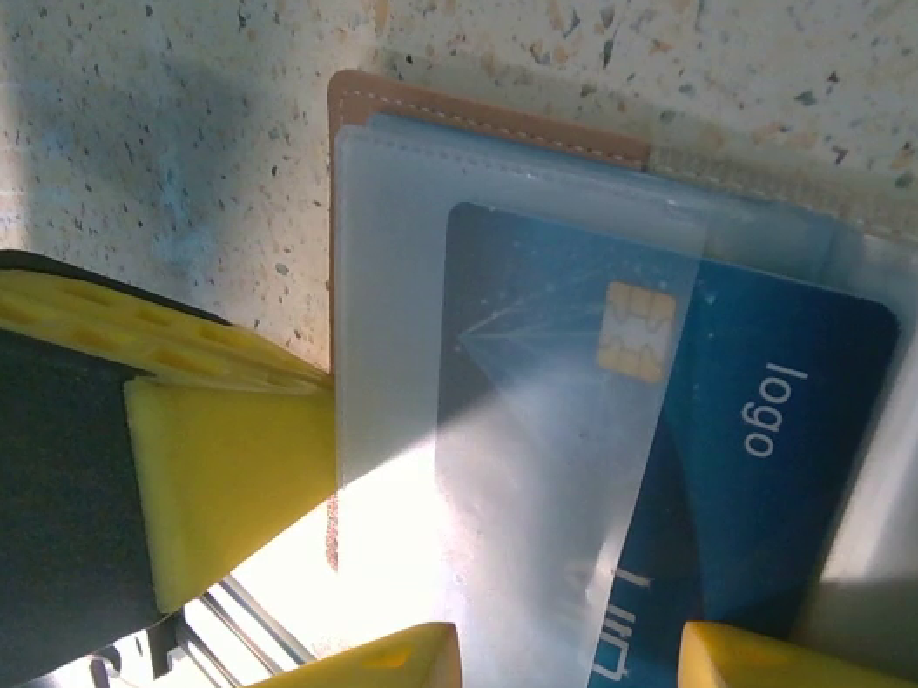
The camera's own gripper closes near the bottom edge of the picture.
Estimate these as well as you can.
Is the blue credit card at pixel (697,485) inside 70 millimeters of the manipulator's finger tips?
Yes.
